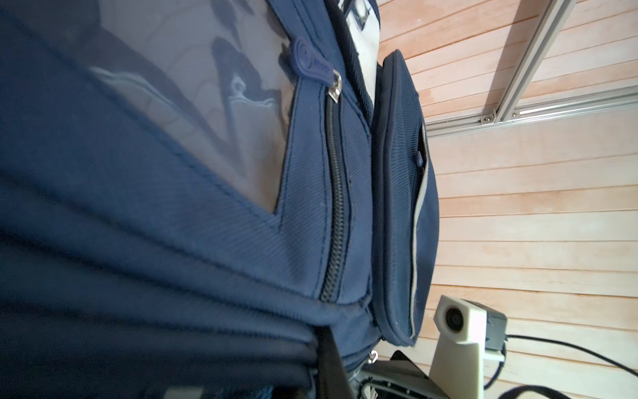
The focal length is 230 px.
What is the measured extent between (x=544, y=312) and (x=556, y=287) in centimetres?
6.6

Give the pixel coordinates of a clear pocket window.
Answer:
(202,100)

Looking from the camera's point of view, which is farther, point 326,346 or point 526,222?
point 526,222

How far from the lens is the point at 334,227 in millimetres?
85

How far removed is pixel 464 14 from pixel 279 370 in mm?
606

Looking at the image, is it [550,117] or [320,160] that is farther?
[550,117]

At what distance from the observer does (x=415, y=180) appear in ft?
0.57

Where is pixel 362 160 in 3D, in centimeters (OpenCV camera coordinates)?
(2.2, -1.8, 11.8)

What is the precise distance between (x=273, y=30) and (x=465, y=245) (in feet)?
2.50

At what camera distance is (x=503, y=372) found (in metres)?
0.59

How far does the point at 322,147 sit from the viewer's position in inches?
3.51

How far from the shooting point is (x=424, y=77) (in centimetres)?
59.0

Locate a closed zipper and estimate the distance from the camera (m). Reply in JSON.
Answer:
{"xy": [335, 207], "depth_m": 0.087}

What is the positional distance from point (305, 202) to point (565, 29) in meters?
0.70

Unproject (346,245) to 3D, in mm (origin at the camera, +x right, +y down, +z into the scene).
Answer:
(11, 17, 90)

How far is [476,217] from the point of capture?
684mm

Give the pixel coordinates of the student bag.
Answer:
(202, 235)

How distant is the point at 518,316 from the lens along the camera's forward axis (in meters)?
0.60

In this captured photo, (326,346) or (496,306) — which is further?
(496,306)

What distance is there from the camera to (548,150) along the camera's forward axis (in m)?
0.66
